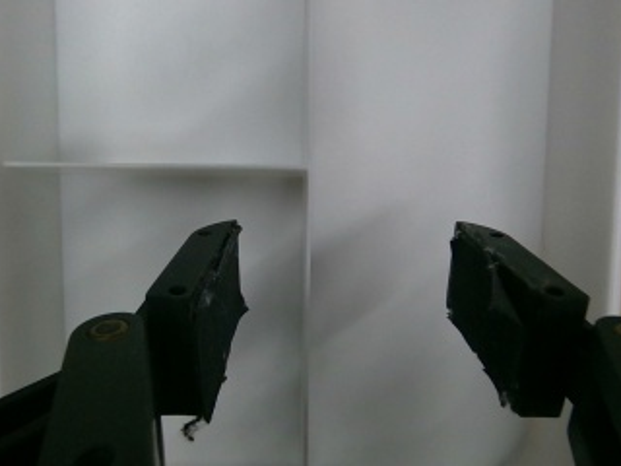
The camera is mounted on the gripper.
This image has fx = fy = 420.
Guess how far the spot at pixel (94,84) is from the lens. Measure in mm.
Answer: It's roughly 130 millimeters from the lens.
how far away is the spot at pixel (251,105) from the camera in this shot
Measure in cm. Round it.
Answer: 13 centimeters from the camera.
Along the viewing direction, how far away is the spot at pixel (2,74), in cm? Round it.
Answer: The camera is 12 centimeters from the spot at pixel (2,74).
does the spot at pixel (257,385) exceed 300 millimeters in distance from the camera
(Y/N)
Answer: N.
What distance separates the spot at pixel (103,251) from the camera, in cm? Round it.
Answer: It's roughly 13 centimeters from the lens.
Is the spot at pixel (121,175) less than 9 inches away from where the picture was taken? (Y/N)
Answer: Y.
